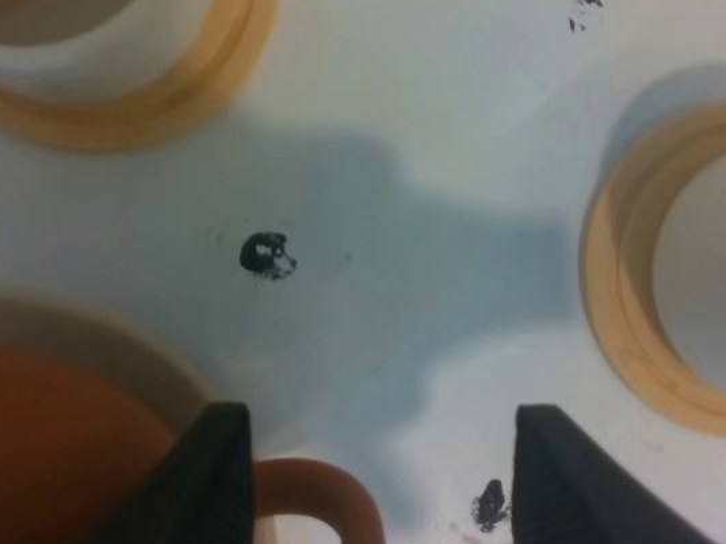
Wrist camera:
Find the round reddish-brown clay teapot and give the pixel. x=20, y=444
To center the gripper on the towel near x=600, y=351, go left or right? towel not visible
